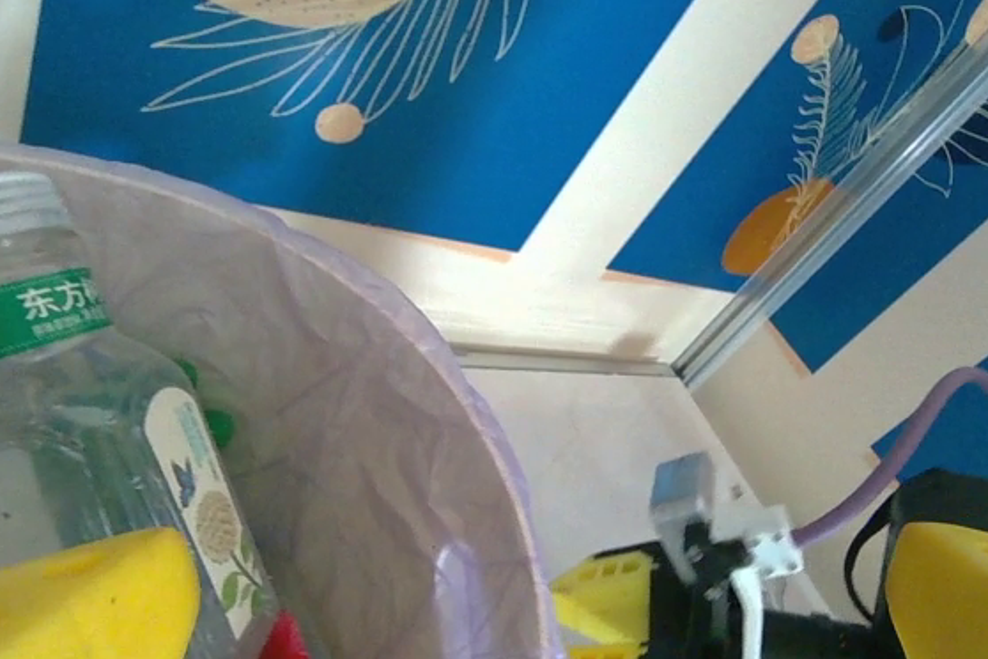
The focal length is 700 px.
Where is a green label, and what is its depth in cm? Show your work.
Pixel: (15, 317)
Edge pixels: (17, 282), (36, 348)
Apparent size = sqrt((36 - 17)^2 + (348 - 282)^2) = 69 px
Actual size ≈ 1.9 cm
Distance = focal length * actual size / apparent size = 700 * 1.9 / 69 = 19.3 cm
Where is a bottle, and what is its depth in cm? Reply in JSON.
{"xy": [85, 436], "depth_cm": 18.4}
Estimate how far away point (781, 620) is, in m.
0.30
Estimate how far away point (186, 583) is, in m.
0.09
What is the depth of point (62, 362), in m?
0.19
